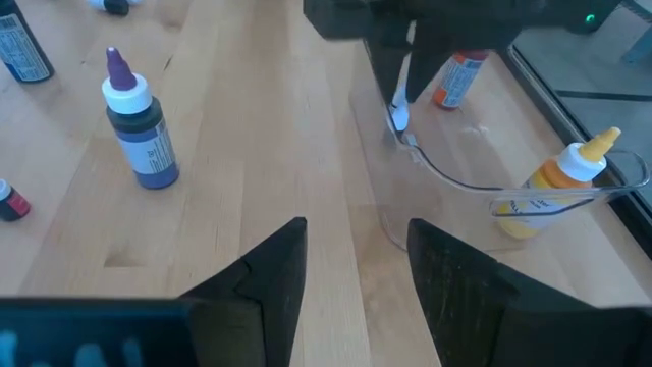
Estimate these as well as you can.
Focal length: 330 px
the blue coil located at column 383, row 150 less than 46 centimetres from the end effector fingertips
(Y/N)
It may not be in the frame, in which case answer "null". null
How big is the sideways gap from the hand to the yellow bottle located at column 560, row 184, and which way, in centimetres? A rough figure will do. Spell it out. It may not be in the frame, in which case answer "null". Right: seventeen centimetres.
